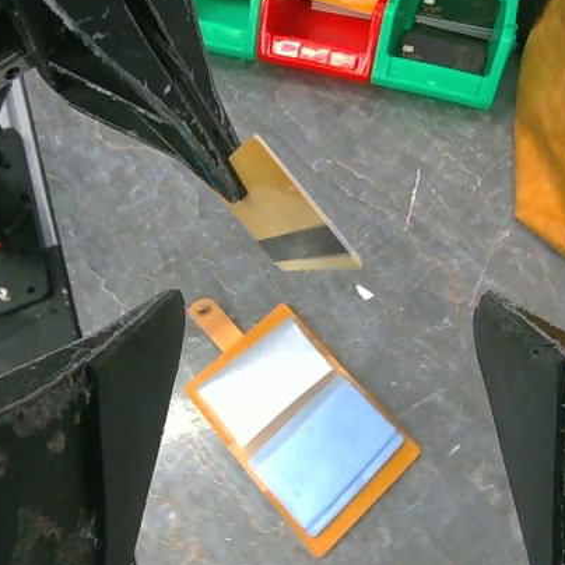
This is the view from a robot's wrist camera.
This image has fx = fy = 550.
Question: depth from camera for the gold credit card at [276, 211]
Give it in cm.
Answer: Close to 20.3 centimeters.

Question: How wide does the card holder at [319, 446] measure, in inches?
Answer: About 4.0 inches, judging by the image.

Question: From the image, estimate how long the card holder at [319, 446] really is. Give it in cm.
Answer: close to 20.4 centimeters

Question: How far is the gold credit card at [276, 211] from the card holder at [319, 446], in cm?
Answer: 25.8 centimeters or so.

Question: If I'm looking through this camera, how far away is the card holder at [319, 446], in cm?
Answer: 40.3 centimeters from the camera.

